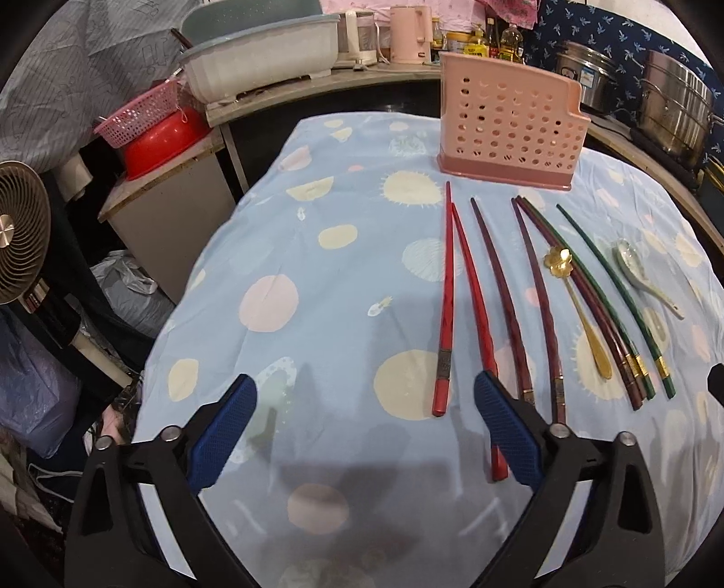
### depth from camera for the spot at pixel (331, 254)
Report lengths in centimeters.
Looks like 21.8cm.

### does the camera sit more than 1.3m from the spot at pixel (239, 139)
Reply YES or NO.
NO

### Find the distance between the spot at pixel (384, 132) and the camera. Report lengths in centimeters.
The spot at pixel (384, 132) sits about 35.4cm away.

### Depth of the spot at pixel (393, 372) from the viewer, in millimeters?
The depth is 159mm.

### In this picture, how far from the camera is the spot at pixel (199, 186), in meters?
Depth: 0.538m.

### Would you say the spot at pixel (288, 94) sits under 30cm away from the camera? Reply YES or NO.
NO

